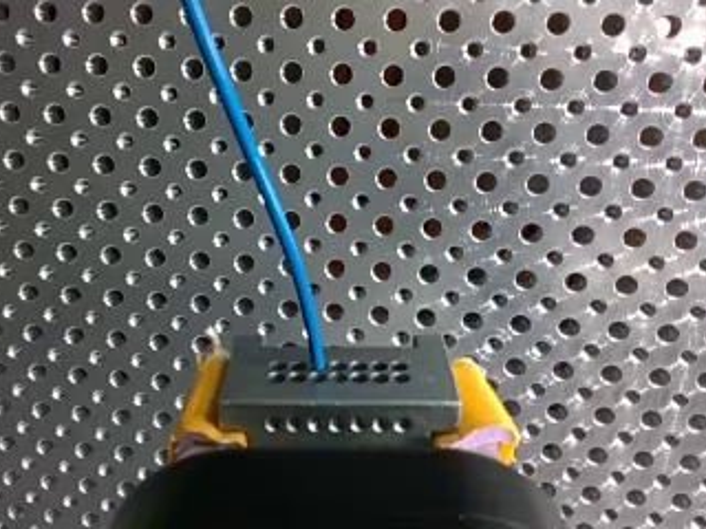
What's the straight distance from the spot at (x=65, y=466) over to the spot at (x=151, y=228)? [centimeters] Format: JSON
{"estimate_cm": 13.6}
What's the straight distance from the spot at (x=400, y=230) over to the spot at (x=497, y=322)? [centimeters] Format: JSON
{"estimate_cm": 5.9}
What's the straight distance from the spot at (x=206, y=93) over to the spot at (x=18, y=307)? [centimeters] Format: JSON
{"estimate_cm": 13.5}
